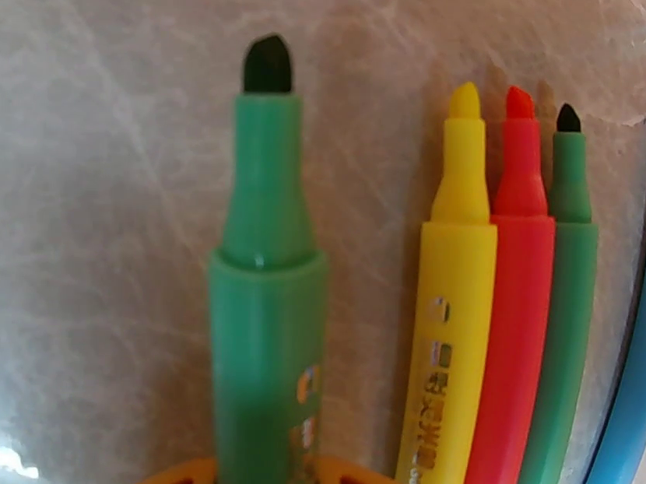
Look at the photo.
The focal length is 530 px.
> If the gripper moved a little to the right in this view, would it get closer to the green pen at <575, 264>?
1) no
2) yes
2) yes
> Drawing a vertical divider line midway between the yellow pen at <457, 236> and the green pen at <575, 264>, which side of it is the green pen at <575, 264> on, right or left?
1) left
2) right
2) right
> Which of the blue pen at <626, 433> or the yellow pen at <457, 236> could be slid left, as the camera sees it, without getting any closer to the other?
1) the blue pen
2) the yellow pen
2) the yellow pen
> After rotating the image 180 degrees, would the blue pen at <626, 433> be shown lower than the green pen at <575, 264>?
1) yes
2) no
2) no
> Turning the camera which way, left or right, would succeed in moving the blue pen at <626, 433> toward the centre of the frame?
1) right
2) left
1) right
